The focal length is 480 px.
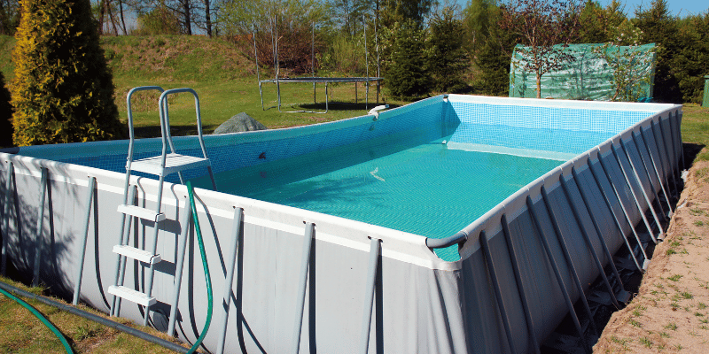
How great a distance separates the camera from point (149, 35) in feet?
81.7

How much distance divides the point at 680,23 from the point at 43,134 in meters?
21.8

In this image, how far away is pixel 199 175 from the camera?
7070mm

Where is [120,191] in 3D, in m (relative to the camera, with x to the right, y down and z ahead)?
(-1.57, 0.10, 3.26)

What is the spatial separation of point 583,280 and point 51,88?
6.95 m

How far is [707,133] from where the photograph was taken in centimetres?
1059

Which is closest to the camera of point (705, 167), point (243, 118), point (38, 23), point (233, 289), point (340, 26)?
point (233, 289)

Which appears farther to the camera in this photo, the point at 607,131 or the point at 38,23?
the point at 607,131

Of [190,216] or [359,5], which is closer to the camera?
[190,216]

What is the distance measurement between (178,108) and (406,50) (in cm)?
791

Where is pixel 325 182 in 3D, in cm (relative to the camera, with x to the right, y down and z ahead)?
(-45, 9, 764)

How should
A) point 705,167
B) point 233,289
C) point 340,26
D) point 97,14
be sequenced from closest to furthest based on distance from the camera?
point 233,289, point 705,167, point 97,14, point 340,26

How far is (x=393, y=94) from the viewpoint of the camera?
17.4 meters

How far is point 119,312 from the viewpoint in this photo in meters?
3.43

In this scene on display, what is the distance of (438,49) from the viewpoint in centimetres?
1886

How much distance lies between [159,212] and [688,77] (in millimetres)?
17122

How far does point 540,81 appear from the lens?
1586cm

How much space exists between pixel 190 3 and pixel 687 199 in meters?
31.2

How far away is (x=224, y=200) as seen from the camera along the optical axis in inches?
112

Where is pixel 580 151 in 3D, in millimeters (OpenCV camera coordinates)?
(4657, -522, 9992)

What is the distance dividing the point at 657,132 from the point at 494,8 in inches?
1192

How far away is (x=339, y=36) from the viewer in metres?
26.1

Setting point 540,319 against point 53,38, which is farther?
point 53,38
